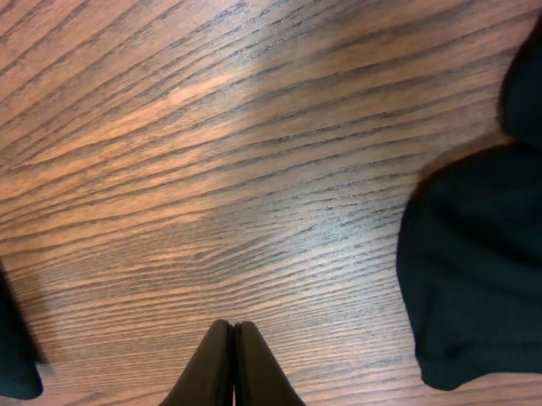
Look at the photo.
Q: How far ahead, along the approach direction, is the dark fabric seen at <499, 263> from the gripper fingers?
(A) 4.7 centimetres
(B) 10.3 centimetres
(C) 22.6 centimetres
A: (A) 4.7 centimetres
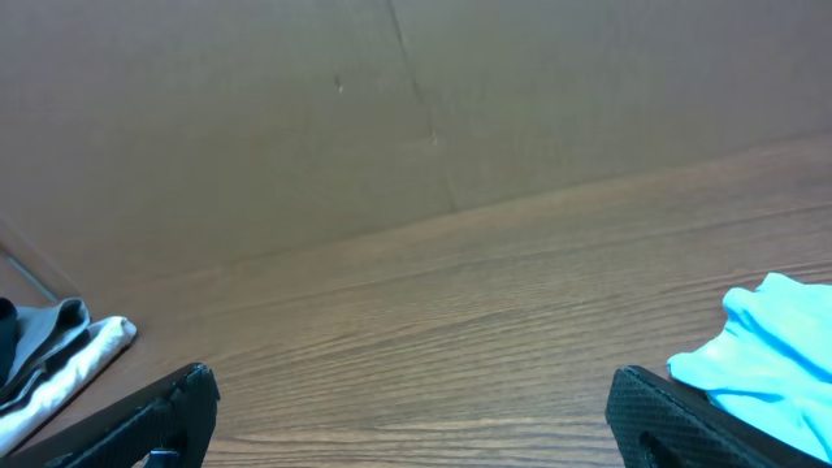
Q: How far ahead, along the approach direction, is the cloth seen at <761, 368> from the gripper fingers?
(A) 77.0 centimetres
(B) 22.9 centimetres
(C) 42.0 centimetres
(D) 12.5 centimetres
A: (D) 12.5 centimetres
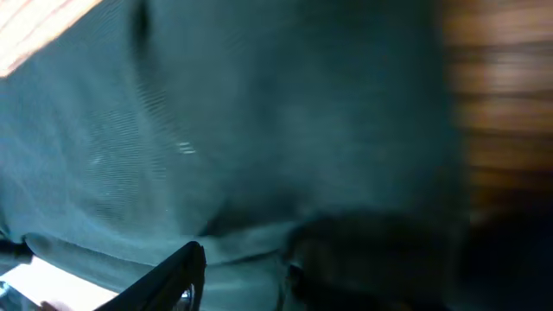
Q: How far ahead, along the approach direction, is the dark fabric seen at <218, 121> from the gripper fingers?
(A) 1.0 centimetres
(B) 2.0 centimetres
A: (B) 2.0 centimetres
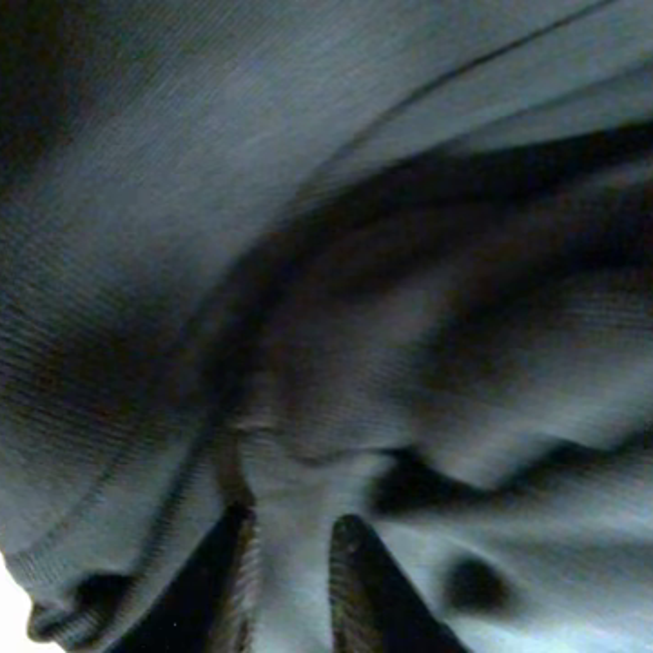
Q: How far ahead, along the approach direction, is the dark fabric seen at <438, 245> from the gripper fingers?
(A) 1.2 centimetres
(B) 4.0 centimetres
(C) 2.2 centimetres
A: (C) 2.2 centimetres
